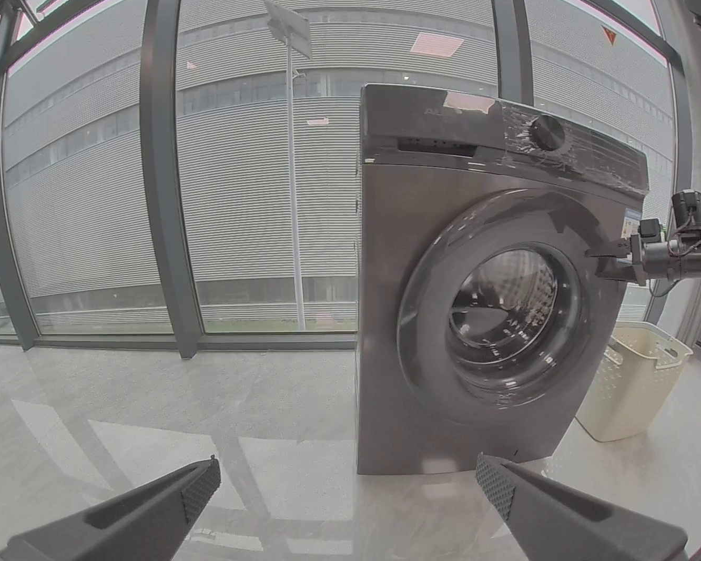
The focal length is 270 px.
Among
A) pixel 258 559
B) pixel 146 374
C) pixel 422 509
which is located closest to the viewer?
pixel 258 559

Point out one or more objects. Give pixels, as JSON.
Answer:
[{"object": "laundry basket", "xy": [632, 384]}]

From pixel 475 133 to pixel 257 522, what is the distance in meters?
0.87

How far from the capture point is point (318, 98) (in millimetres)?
1011

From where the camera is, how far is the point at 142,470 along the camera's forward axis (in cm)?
54.0

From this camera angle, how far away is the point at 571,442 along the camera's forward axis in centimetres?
64.1

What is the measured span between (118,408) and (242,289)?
0.75 meters

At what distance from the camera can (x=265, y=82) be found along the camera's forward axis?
0.98 meters

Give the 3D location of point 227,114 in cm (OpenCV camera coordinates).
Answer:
(-49.8, -71.1, 101.2)

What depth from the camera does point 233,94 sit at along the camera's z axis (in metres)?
0.99

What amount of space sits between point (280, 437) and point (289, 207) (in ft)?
2.91

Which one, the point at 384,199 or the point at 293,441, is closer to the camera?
the point at 384,199

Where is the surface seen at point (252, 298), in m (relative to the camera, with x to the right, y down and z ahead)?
(-0.466, 0.080, 1.251)

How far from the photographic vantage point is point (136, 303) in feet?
4.00

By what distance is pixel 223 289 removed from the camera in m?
1.23

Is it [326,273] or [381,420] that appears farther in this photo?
[326,273]

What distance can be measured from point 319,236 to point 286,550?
3.579 feet

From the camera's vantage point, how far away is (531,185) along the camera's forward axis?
391 mm
